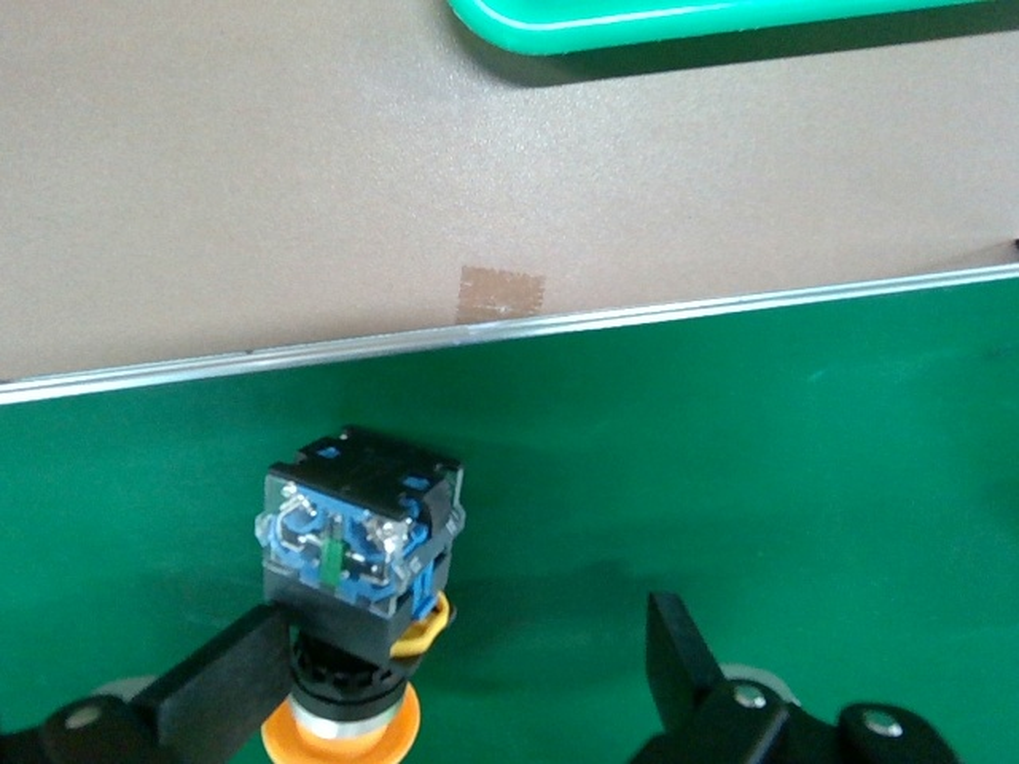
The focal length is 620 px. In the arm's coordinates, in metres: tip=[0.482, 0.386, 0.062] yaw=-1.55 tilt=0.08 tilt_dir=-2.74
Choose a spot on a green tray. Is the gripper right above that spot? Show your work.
Green tray: pixel (538, 27)
Where the gripper would land: (473, 609)
Offset right in the picture ~ 0.021 m
Offset up in the picture ~ 0.157 m
Picture right, in the arm's axes = (cos(yaw), sin(yaw)) = (cos(-1.55), sin(-1.55)) = (0.021, -1.000)
Picture up, in the arm's axes = (-sin(yaw), cos(yaw)) = (1.000, 0.021)
Move = offset right * picture right + offset up * picture up = 0.021 * (0.021, -1.000) + 0.157 * (1.000, 0.021) = (0.157, -0.018) m
New position = tip + move = (0.482, 0.386) + (0.157, -0.018) = (0.639, 0.368) m
Length of the move = sqrt(0.157**2 + (-0.018)**2) = 0.158 m
Lined up (within 0.02 m)? 0.158 >= 0.02, so no
